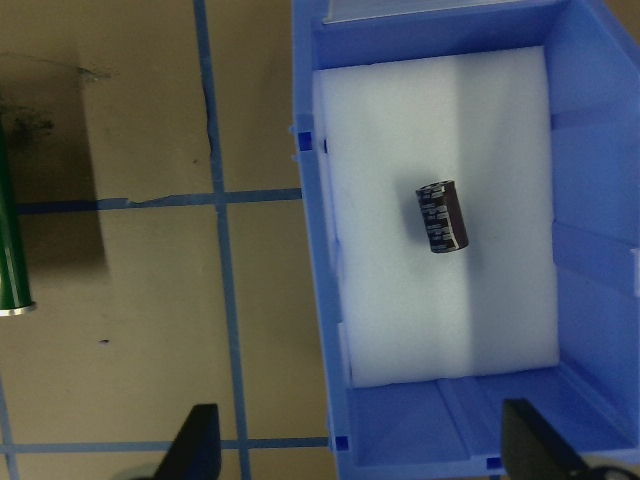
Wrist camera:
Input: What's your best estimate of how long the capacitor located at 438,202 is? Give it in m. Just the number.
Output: 0.056
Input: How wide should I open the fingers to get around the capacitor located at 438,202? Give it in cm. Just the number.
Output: 3.0
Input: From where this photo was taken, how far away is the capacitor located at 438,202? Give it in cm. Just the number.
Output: 35.9
